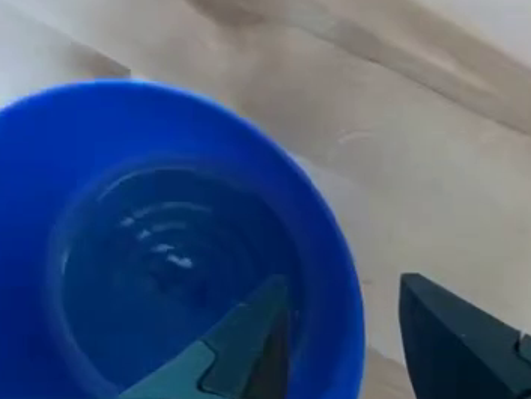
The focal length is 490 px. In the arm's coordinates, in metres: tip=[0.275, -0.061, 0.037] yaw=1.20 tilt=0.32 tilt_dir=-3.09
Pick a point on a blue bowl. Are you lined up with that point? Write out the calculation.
Blue bowl: at (98, 146)
Spot straight below the gripper: (364, 266)
Gap right in the image ≈ -0.079 m
Gap up in the image ≈ 0.037 m
Image right, in the arm's axes = (cos(yaw), sin(yaw)) = (cos(1.20), sin(1.20)) = (0.362, 0.932)
Image up, in the arm's axes = (-sin(yaw), cos(yaw)) = (-0.932, 0.362)
Move = gap right × image right + gap up × image up = -0.079 × (0.362, 0.932) + 0.037 × (-0.932, 0.362) = (-0.063, -0.060) m
Target = tip + move = (0.275, -0.061) + (-0.063, -0.060) = (0.212, -0.121) m
Length of the move = √((-0.063)² + (-0.060)²) = 0.087 m
Lined up (within 0.02 m)? 0.087 ≥ 0.02, so no
